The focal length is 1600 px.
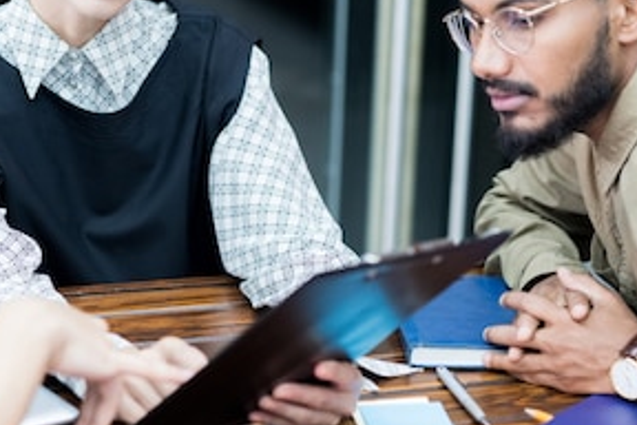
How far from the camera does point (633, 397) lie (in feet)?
5.33

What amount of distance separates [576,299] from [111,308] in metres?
0.53

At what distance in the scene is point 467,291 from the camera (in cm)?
192

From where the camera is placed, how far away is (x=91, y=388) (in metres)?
1.45

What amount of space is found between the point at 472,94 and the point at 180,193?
1.59 m

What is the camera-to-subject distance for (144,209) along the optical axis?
6.95 ft

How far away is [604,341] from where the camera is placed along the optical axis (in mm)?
1669

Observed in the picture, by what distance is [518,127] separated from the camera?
1.85 m

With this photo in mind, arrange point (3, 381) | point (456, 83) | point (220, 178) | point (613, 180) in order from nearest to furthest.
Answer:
point (3, 381) < point (613, 180) < point (220, 178) < point (456, 83)

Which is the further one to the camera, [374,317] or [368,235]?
[368,235]

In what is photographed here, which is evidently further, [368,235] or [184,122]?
[368,235]

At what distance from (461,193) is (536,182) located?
1503 mm

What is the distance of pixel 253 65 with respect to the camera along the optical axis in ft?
7.17

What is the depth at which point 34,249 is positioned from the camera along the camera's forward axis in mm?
1879

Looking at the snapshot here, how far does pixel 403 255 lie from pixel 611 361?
1.52ft

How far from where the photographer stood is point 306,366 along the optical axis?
143cm

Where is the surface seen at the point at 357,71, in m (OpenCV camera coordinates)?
(0.09, -0.34, 3.88)

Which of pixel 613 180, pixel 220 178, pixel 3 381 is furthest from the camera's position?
pixel 220 178

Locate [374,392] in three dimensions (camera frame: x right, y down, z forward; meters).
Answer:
(0.06, 0.18, 1.65)

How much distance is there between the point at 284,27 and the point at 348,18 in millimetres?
164

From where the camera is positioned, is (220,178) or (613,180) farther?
(220,178)

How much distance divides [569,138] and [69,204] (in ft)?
2.17

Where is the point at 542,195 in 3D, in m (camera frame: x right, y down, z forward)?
(0.29, -0.02, 2.10)
